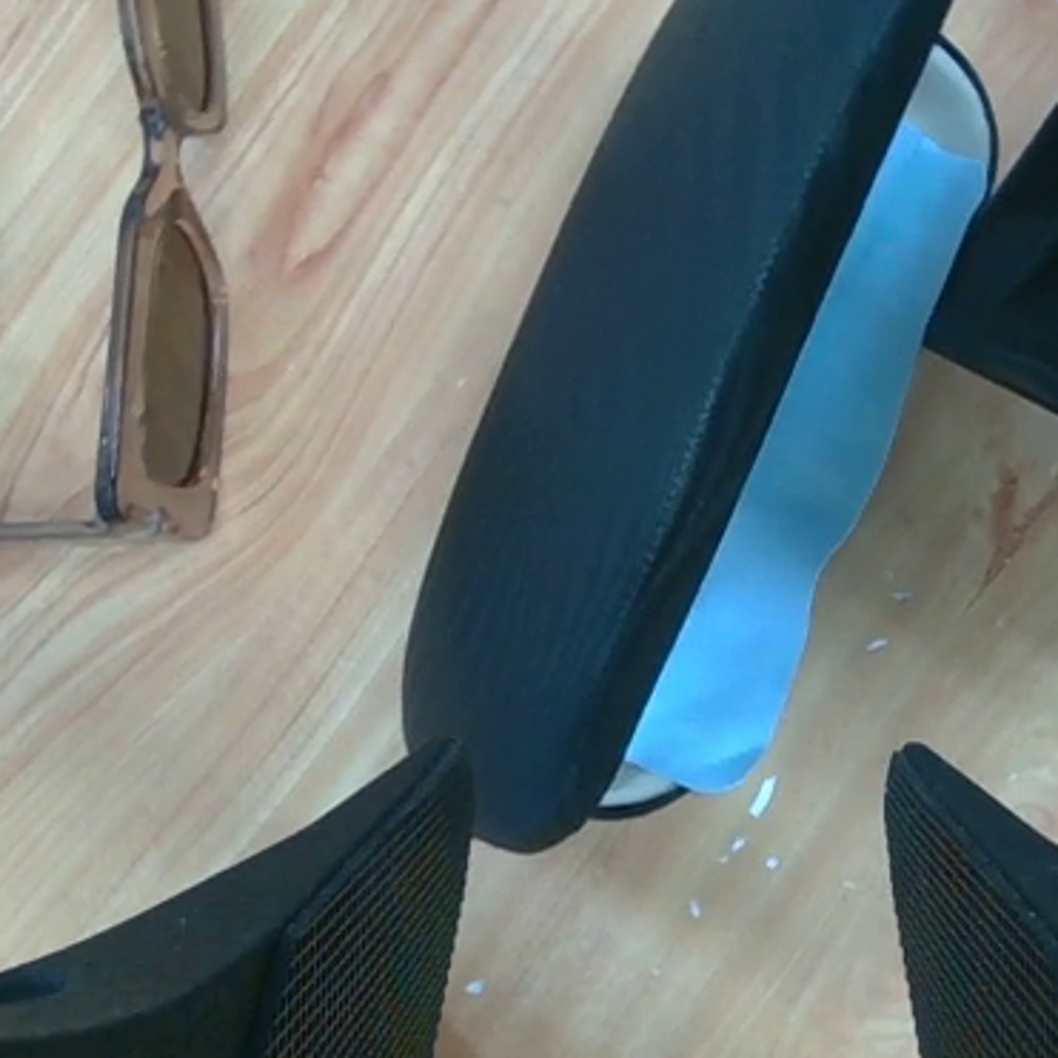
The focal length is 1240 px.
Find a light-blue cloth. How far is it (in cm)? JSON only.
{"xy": [720, 700], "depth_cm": 23.5}
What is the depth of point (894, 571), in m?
0.250
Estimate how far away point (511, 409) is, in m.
0.189
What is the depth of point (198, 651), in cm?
25.8
